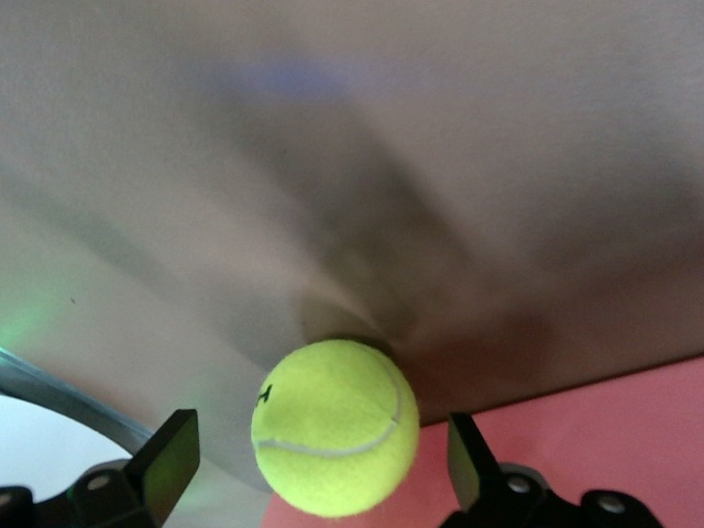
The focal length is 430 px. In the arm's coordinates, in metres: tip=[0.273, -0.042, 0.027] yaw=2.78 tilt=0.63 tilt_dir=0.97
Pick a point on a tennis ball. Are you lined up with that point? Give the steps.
Tennis ball: pixel (336, 429)
Spot straight below the gripper: (326, 420)
Offset right in the picture ≈ 0.007 m
Offset up in the picture ≈ 0.021 m (measured parallel to the ground, though from here the point appears below the landing spot)
Picture right, in the arm's axes = (cos(yaw), sin(yaw)) = (cos(2.78), sin(2.78)) = (-0.935, 0.354)
Picture up, in the arm's axes = (-sin(yaw), cos(yaw)) = (-0.354, -0.935)
Move = offset right × picture right + offset up × picture up = 0.007 × (-0.935, 0.354) + 0.021 × (-0.354, -0.935) = (-0.014, -0.017) m
Goal = tip + move = (0.273, -0.042) + (-0.014, -0.017) = (0.259, -0.059) m
Length of the move = √((-0.014)² + (-0.017)²) = 0.022 m
Lined up (within 0.02 m)? 0.022 ≥ 0.02, so no
